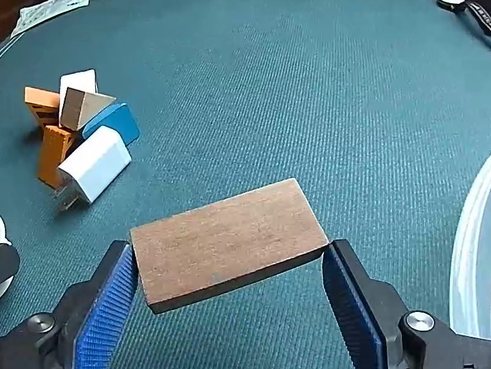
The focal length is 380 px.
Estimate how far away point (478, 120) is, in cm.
21.7
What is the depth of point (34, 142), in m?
0.306
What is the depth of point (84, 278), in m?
0.198
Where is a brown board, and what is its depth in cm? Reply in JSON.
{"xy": [205, 252], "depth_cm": 11.4}
